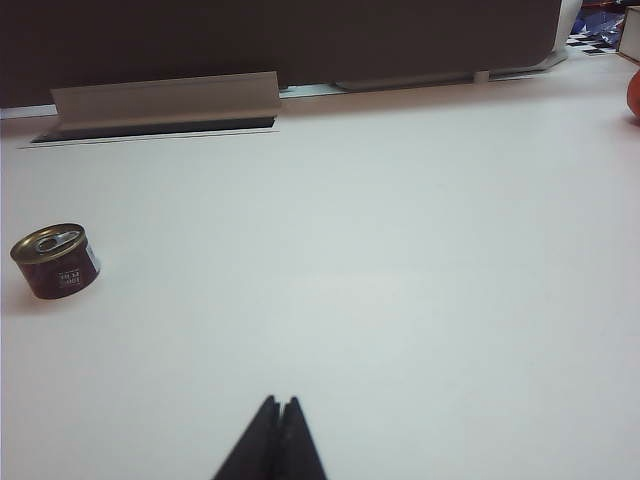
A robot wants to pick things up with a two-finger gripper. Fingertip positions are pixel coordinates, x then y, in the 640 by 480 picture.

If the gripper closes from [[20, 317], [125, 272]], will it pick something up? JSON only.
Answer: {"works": false, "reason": "slips"}

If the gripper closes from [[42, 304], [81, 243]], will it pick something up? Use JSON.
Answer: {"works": true}

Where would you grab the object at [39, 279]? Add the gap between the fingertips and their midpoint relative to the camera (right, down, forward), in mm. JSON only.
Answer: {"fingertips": [[12, 291], [110, 251]], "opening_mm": 76, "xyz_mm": [-216, 26, 376]}

